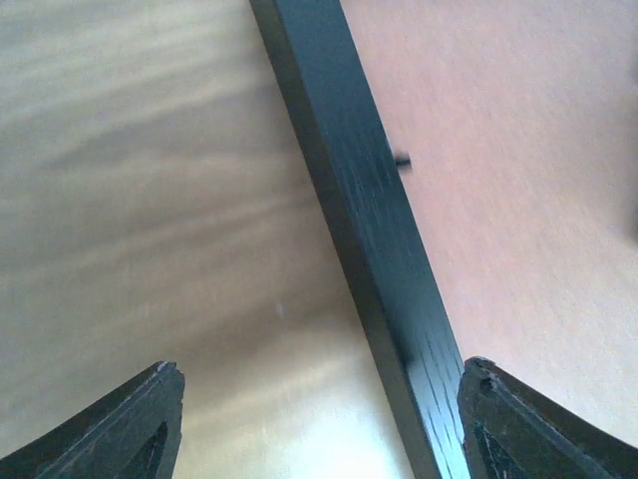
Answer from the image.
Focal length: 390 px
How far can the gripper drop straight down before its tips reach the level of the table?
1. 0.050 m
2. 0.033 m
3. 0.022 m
2. 0.033 m

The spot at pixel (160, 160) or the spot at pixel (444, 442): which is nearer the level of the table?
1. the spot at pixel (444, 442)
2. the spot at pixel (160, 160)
2. the spot at pixel (160, 160)

